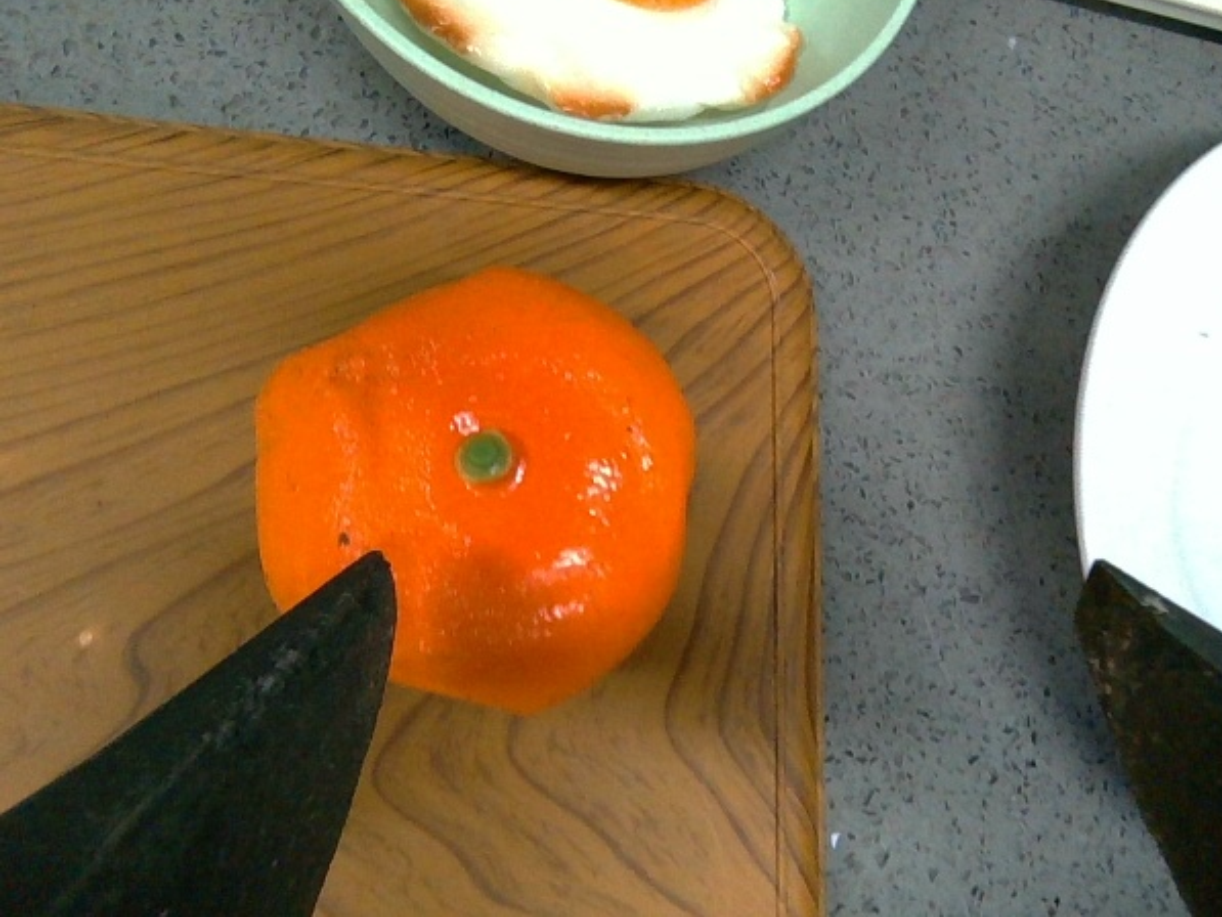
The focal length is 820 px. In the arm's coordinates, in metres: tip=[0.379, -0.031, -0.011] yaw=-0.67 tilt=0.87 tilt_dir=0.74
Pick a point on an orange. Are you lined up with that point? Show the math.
Orange: pixel (494, 434)
Going straight down, the gripper lands at: (674, 617)
Offset right in the picture ≈ -0.031 m
Offset up in the picture ≈ 0.023 m
Picture right, in the arm's axes = (cos(yaw), sin(yaw)) = (cos(-0.67), sin(-0.67)) = (0.784, -0.621)
Picture up, in the arm's axes = (-sin(yaw), cos(yaw)) = (0.621, 0.784)
Move = offset right · picture right + offset up · picture up = -0.031 · (0.784, -0.621) + 0.023 · (0.621, 0.784) = (-0.010, 0.037) m
New position = tip + move = (0.379, -0.031) + (-0.010, 0.037) = (0.369, 0.006) m
Distance to move = √((-0.010)² + 0.037²) = 0.038 m
Lined up (within 0.02 m)? 0.038 ≥ 0.02, so no
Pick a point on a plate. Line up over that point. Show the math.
Plate: pixel (1220, 281)
Going straight down, the gripper lands at: (674, 617)
Offset right in the picture ≈ 0.147 m
Offset up in the picture ≈ 0.091 m
Picture right, in the arm's axes = (cos(yaw), sin(yaw)) = (cos(-0.67), sin(-0.67)) = (0.784, -0.621)
Picture up, in the arm's axes = (-sin(yaw), cos(yaw)) = (0.621, 0.784)
Move = offset right · picture right + offset up · picture up = 0.147 · (0.784, -0.621) + 0.091 · (0.621, 0.784) = (0.172, -0.020) m
New position = tip + move = (0.379, -0.031) + (0.172, -0.020) = (0.551, -0.051) m
Distance to move = √(0.172² + (-0.020)²) = 0.173 m
Already lined up (within 0.02 m)? 0.173 ≥ 0.02, so no
